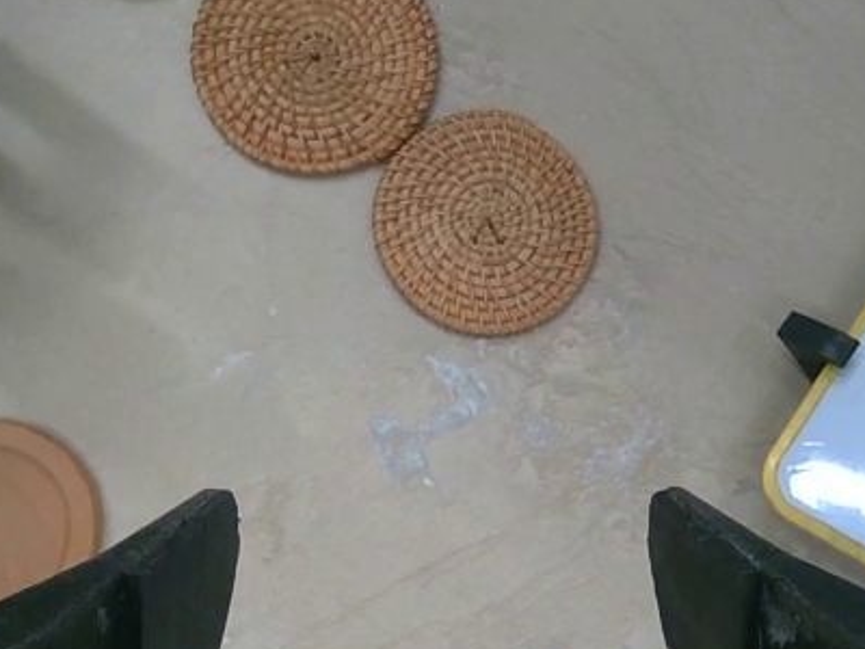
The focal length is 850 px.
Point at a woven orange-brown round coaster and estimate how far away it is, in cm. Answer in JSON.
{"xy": [316, 46], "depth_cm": 37.2}
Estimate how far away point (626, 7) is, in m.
0.39
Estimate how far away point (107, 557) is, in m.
0.11
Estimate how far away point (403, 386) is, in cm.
37.2
